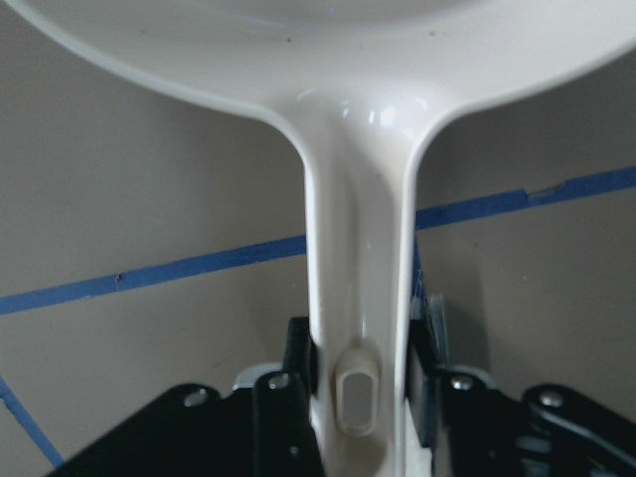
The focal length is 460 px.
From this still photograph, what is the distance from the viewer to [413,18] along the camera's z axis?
15.8cm

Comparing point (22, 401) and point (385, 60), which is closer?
point (385, 60)

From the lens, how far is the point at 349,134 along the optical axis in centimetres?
15.1

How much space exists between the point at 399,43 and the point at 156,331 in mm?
173

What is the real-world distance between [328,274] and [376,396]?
4.3 cm

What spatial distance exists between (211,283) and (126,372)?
0.238 feet

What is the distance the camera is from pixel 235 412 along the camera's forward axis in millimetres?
102

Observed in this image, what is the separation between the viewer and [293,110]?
14.4 centimetres

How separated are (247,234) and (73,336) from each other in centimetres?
10.8

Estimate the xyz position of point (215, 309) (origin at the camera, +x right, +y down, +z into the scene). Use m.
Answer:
(-0.052, 0.035, 0.223)

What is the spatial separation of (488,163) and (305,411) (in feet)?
0.452

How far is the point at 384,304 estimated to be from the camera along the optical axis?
155mm

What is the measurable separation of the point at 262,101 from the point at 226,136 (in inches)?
1.99

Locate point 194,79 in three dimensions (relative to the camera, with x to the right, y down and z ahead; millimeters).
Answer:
(-38, -48, 138)

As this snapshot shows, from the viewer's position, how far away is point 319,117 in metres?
0.148

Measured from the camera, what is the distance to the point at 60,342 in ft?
0.763

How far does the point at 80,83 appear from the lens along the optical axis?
0.591 ft

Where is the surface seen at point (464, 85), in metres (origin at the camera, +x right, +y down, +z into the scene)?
(0.045, -0.047, 0.144)

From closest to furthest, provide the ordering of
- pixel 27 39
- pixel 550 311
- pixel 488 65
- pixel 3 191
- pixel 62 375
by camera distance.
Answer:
1. pixel 488 65
2. pixel 27 39
3. pixel 3 191
4. pixel 550 311
5. pixel 62 375

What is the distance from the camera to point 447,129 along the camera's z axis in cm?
18.6

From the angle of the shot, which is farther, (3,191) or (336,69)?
(3,191)

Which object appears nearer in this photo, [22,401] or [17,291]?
[17,291]

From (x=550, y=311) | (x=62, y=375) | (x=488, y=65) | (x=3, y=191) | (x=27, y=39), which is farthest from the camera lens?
(x=62, y=375)
